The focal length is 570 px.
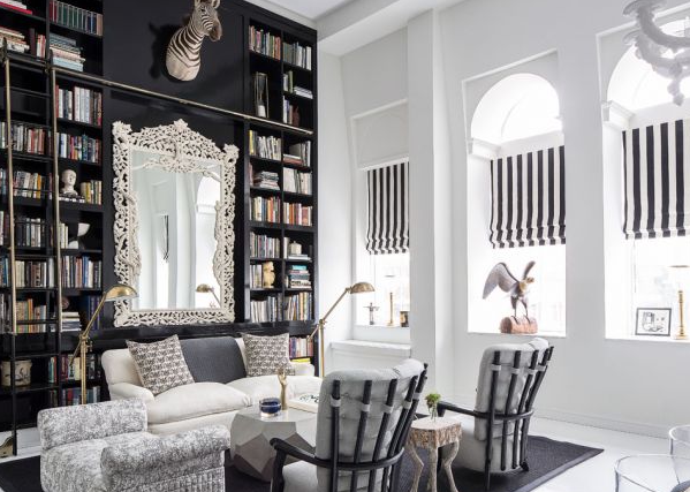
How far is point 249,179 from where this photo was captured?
6.52 m

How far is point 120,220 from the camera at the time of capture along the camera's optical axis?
5536 millimetres

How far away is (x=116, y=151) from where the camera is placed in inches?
219

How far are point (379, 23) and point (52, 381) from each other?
17.1ft

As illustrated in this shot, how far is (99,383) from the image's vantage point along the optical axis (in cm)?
530

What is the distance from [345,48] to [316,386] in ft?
15.0

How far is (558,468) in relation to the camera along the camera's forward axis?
3961 mm

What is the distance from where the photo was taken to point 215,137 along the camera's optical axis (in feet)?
20.9

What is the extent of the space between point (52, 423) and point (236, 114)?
3920 millimetres

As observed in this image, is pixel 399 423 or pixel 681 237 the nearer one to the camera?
pixel 399 423

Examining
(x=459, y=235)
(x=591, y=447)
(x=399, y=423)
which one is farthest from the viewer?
(x=459, y=235)

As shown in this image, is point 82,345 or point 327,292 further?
point 327,292

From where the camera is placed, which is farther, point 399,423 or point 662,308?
point 662,308

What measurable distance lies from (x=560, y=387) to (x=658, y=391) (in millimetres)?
904

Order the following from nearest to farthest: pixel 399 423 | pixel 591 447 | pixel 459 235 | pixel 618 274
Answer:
pixel 399 423 → pixel 591 447 → pixel 618 274 → pixel 459 235

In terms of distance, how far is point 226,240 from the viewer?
6.34m

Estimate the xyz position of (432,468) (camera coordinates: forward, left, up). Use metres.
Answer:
(3.34, -0.52, -1.33)

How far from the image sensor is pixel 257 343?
570cm

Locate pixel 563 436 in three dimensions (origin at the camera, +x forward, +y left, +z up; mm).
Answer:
(4855, -1922, -1669)

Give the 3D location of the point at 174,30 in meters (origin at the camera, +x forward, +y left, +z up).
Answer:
(6.15, 1.81, 2.29)

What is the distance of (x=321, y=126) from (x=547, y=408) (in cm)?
444

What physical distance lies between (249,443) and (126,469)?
129 centimetres

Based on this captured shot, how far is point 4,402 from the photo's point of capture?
4851mm
